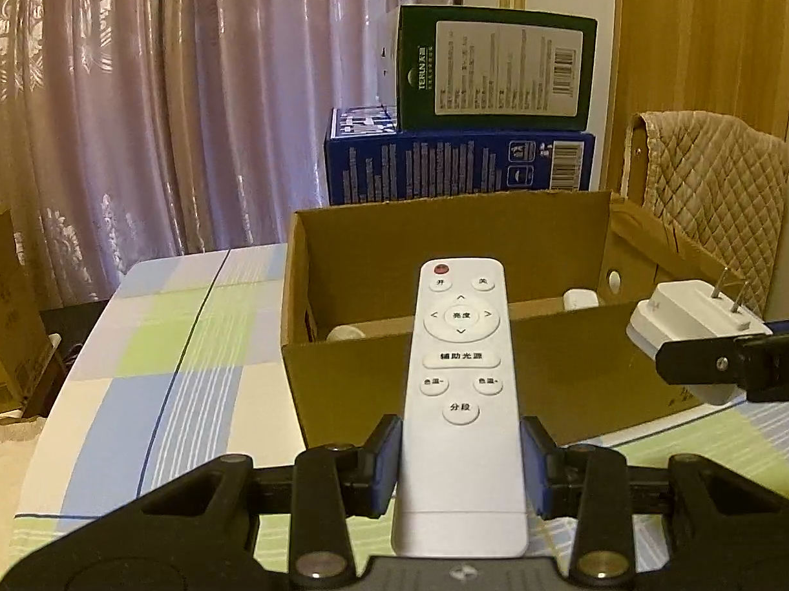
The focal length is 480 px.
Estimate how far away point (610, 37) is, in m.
0.665
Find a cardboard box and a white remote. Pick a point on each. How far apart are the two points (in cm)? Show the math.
Cardboard box: at (375, 163), depth ≈ 44.8 cm
White remote: at (461, 475), depth ≈ 13.4 cm
Difference across the image ≈ 20.7 cm
Depth difference = 44.8 - 13.4 = 31.4 cm
Straight-line distance = √(difference across the image² + depth difference²) = √(20.7² + 31.4²) = 37.6 cm
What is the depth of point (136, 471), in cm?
30.6
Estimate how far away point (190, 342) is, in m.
0.457
